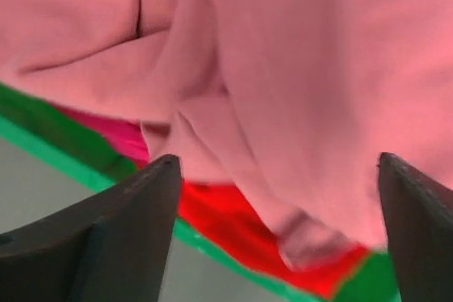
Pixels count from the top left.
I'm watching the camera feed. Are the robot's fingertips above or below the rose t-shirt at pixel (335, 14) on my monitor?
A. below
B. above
A
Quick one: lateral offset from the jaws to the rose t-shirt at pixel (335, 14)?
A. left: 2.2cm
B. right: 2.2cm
B
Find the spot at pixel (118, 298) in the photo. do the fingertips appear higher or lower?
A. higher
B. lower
A
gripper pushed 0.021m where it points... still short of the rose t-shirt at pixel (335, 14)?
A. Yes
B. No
A
